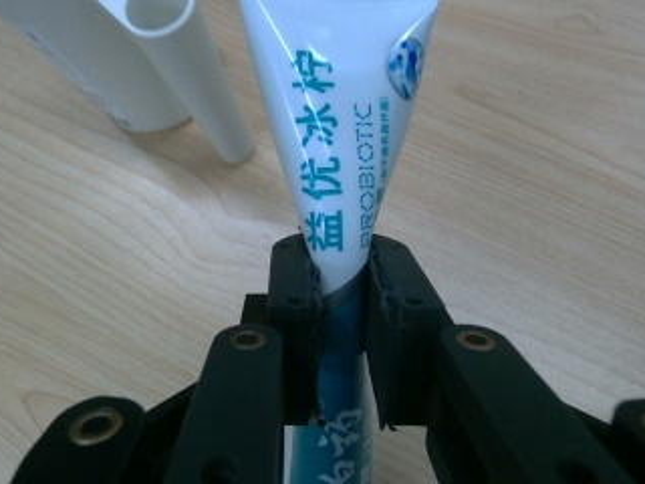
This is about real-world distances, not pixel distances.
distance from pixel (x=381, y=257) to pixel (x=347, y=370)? about 26 mm
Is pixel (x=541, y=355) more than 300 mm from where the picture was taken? no
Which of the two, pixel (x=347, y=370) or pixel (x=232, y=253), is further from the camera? pixel (x=232, y=253)
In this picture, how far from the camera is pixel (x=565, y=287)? about 191 mm
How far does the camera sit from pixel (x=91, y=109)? about 233 mm
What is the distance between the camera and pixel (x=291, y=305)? about 76 mm
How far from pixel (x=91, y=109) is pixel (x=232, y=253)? about 117 mm
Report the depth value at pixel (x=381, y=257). about 93 mm
